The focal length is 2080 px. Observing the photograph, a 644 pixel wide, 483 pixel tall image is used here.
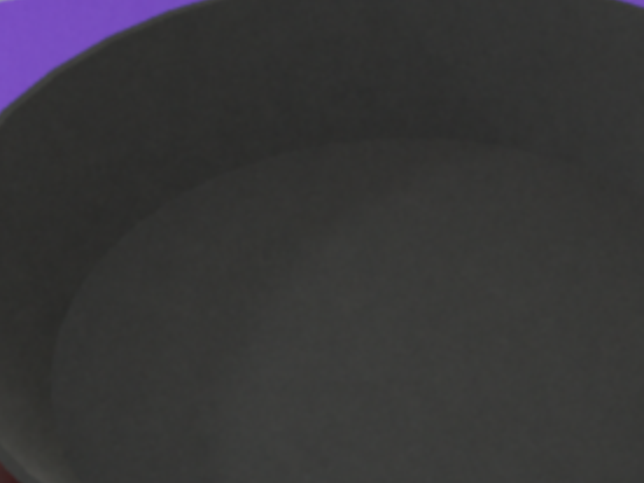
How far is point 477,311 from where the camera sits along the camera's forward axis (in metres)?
0.551

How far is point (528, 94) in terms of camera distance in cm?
60.2

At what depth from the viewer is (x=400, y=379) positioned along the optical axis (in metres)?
0.532

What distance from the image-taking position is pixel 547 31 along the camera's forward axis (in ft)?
1.960

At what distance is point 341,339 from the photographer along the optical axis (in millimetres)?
544

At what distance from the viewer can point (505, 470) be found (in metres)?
0.506

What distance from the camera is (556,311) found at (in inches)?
21.67

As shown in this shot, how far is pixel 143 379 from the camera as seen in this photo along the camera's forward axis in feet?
1.755

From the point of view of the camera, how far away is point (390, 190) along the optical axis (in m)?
0.592
